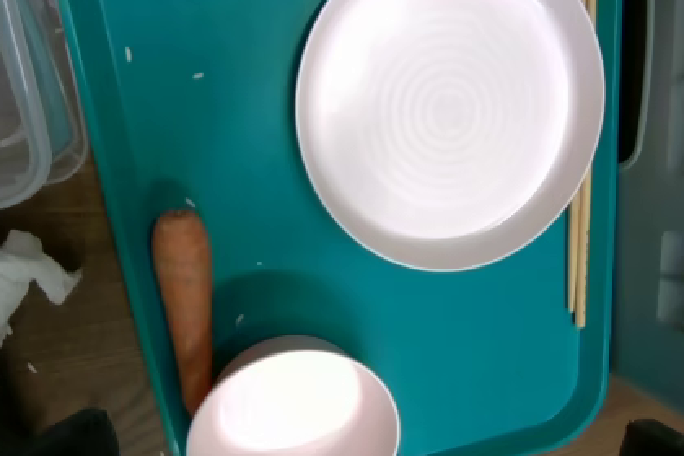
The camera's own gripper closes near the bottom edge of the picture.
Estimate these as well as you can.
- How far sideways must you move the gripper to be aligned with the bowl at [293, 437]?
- Left: 4.7 cm.
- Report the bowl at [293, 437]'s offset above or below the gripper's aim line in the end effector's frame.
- Down: 18.3 cm.
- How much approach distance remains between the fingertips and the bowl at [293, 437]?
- 17.9 cm.
